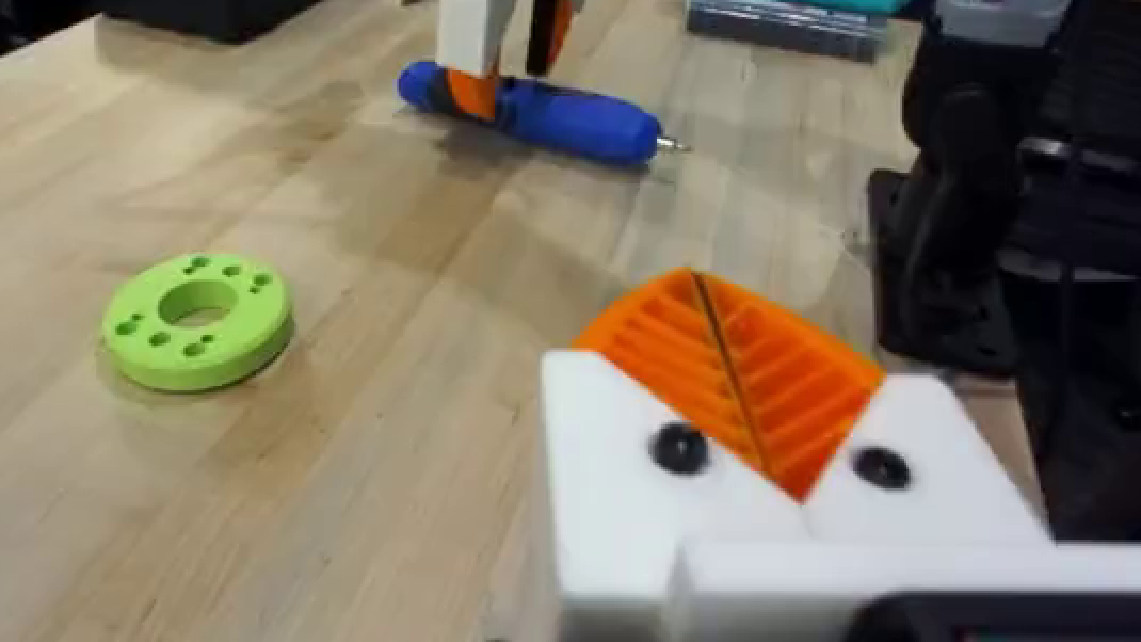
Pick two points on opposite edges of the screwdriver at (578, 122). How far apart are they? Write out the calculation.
Real span ≈ 23.0 cm
Edges: (399, 77), (689, 150)
Span in the image = √((689 - 399)² + (150 - 77)²) = 299 px
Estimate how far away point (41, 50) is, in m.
0.666
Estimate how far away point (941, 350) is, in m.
0.413
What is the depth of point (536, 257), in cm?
47.5
